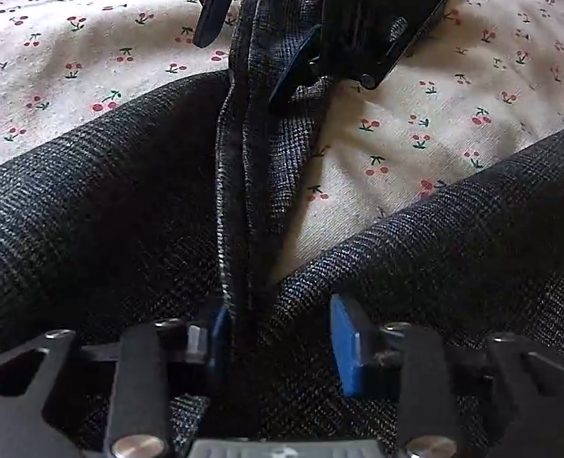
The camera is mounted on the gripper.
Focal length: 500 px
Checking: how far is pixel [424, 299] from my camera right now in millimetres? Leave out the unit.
177
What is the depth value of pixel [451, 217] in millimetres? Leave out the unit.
194
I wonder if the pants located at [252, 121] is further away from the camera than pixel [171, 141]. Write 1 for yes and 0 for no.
1
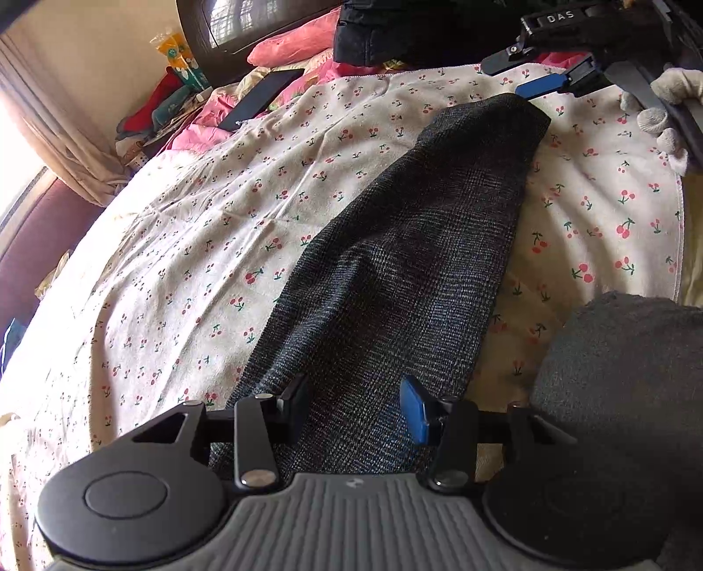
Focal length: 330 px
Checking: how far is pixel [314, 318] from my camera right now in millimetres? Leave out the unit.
191
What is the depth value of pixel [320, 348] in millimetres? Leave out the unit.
178
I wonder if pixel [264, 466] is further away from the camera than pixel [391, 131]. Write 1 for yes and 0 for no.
0
